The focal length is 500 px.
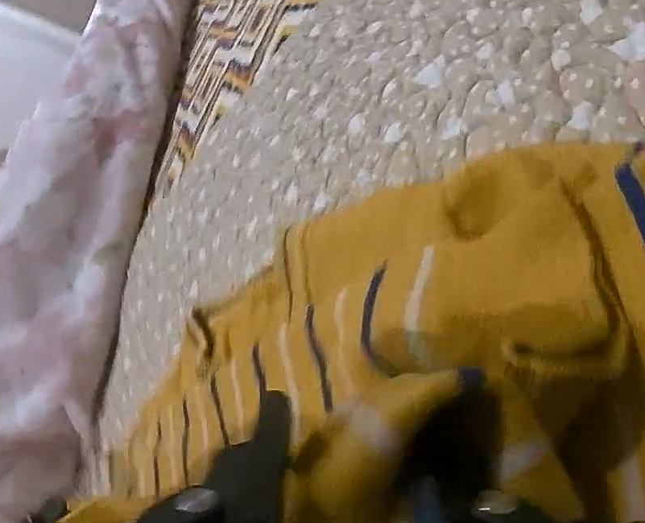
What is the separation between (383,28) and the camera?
25.9cm

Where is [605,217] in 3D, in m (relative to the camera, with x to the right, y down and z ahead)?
(0.067, -0.011, 0.103)

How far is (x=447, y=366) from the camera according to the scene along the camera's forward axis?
0.127 m

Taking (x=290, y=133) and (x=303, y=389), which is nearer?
(x=303, y=389)

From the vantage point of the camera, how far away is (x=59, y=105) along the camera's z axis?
62.2 cm

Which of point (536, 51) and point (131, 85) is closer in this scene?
point (536, 51)

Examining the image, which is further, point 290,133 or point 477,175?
point 290,133

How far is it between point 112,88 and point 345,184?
1.859 feet

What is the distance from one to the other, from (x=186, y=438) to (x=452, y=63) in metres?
0.231

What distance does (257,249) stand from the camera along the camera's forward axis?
1.018ft

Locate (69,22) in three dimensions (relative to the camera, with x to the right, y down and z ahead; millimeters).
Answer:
(-1160, -1096, 1852)

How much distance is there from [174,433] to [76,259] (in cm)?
39.2

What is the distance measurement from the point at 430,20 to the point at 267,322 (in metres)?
0.172

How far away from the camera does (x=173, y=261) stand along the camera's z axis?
1.439 ft

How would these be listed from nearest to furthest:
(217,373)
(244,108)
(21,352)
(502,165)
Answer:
(502,165) → (217,373) → (244,108) → (21,352)

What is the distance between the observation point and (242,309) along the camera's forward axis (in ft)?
0.910

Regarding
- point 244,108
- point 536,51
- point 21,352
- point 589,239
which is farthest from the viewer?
point 21,352

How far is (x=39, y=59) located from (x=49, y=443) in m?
1.834

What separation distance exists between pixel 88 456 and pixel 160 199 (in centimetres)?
34.3

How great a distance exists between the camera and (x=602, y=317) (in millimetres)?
92

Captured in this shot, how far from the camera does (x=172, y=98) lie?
0.741 meters

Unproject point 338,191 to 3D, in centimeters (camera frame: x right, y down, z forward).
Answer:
(0.8, -3.5, 24.5)

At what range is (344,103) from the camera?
271 millimetres
